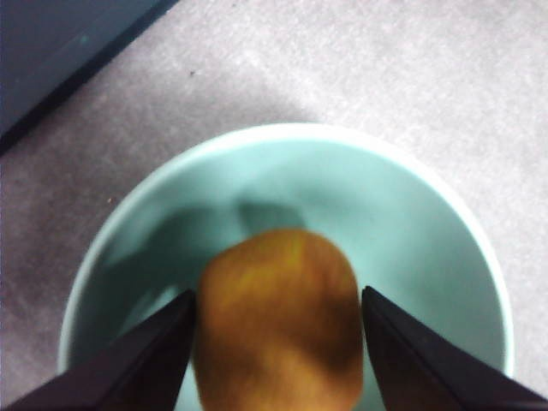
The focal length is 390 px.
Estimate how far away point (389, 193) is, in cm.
12.6
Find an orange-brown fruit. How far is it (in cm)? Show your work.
Location: (278, 338)
Edge pixels: (199, 319), (360, 319)
Span in pixels = 360 - 199 = 161 px
True span ~ 4.6 cm
Distance from the camera = focal length * true span / span in pixels = 390 * 4.6 / 161 = 11.1 cm
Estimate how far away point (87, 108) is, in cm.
15.0
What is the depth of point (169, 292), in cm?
14.1
